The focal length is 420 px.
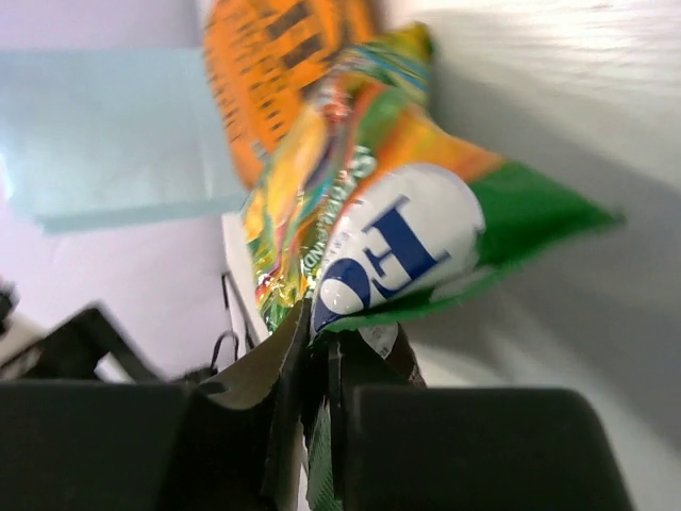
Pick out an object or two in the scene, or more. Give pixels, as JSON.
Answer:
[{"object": "yellow-green packet", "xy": [351, 213]}]

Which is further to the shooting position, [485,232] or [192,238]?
[192,238]

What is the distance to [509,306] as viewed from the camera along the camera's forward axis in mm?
163

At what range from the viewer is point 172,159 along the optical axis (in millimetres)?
528

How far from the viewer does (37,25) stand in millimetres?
658

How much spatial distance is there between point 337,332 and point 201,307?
97.4 cm

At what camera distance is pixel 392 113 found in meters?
0.130

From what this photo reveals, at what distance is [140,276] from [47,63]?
52.5 cm

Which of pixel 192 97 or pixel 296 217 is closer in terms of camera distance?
pixel 296 217

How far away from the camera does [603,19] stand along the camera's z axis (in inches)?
4.45

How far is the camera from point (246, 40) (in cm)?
28.3

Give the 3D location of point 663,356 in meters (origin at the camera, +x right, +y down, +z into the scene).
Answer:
(0.088, 0.026, 0.112)

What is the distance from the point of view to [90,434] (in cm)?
3.1

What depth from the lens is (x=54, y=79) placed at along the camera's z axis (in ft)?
1.561

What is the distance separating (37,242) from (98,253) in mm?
106

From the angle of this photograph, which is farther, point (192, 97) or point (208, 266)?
point (208, 266)

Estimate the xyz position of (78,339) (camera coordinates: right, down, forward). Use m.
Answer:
(-0.242, 0.071, 0.380)

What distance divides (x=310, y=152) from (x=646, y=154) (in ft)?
0.348
